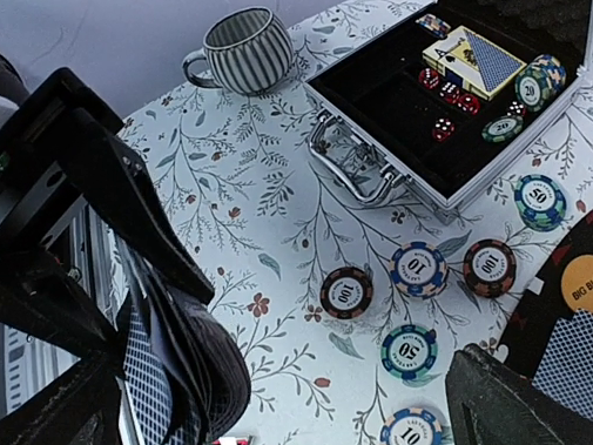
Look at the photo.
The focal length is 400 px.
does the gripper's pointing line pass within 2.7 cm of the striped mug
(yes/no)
No
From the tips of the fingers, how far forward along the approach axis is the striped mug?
36.7 cm
